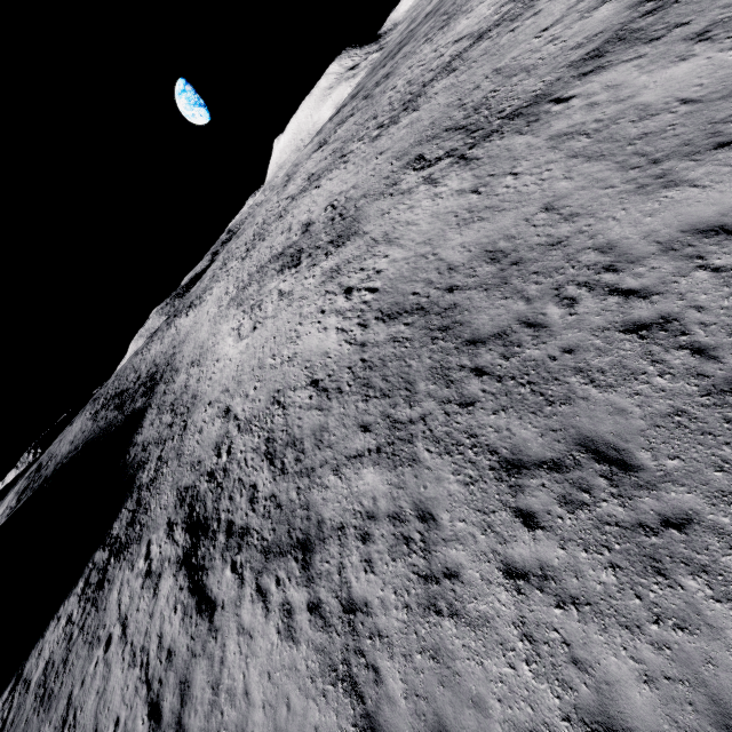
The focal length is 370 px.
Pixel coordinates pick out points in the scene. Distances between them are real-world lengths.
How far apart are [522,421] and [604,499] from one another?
2.32 metres

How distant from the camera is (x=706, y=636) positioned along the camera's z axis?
5.07m

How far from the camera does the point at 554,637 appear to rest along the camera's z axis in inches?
240

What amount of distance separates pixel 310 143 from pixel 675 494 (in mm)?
87409

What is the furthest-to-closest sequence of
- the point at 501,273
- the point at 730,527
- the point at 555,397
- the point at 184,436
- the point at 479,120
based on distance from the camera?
the point at 184,436, the point at 479,120, the point at 501,273, the point at 555,397, the point at 730,527

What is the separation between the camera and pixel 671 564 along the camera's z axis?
568 cm

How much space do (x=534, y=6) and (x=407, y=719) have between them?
35.6 metres

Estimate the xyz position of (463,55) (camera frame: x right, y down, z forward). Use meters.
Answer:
(7.66, -24.31, 28.66)

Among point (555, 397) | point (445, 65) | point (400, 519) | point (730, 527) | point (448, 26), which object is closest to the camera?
point (730, 527)

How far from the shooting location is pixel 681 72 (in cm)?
1167

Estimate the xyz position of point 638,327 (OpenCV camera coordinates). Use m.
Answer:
(6.03, -0.85, 8.09)

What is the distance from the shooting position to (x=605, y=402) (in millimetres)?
7648

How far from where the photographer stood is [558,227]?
1141 centimetres

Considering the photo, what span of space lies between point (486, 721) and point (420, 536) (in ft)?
10.6

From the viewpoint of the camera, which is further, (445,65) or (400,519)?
(445,65)

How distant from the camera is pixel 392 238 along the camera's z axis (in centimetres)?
1880

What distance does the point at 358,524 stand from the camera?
1004 cm

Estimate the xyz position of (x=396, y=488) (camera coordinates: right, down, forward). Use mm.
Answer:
(816, 3312, 9859)

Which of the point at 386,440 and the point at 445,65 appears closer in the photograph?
the point at 386,440

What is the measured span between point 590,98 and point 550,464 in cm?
1472

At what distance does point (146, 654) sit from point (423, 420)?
42.0ft

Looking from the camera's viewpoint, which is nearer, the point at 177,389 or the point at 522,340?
the point at 522,340

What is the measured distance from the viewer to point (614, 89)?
13.4m
